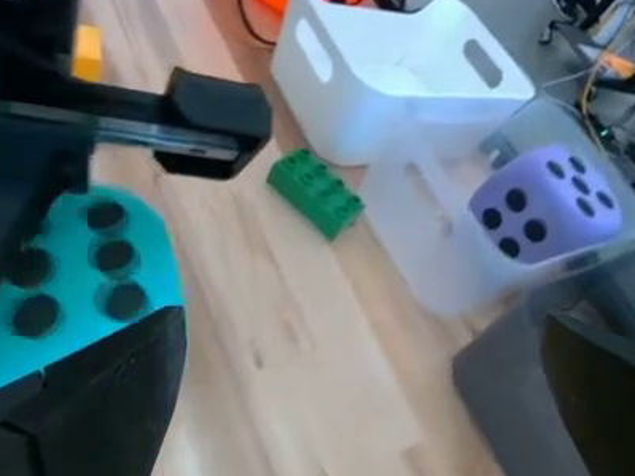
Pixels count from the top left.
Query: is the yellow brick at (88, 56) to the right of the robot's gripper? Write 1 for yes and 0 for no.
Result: 0
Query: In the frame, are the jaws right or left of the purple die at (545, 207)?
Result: left
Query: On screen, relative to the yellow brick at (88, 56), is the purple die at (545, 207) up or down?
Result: down
